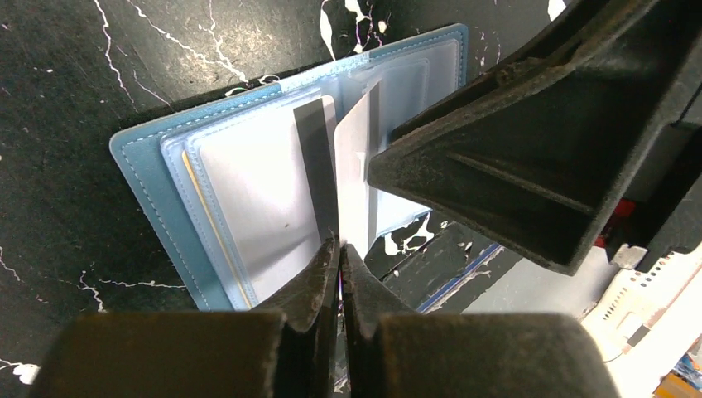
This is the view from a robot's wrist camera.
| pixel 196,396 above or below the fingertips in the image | Below |
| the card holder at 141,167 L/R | Left |
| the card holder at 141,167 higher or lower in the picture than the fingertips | Higher |
